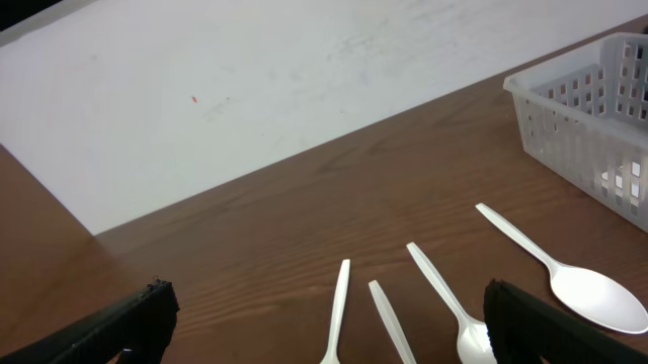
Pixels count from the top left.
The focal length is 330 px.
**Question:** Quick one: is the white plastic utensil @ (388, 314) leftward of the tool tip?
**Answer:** no

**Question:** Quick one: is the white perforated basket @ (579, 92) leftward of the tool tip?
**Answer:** no

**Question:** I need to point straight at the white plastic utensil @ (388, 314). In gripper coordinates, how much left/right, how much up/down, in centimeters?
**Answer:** 5.2 right, then 14.8 down

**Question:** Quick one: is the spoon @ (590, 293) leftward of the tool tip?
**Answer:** no

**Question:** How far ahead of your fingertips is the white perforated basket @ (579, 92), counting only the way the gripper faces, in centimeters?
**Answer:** 28.9

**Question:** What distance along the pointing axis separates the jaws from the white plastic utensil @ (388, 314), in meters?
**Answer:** 0.127

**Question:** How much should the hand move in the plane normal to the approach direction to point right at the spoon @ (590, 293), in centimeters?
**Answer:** 18.0 right, then 9.3 down

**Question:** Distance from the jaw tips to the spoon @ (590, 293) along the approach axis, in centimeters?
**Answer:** 9.5

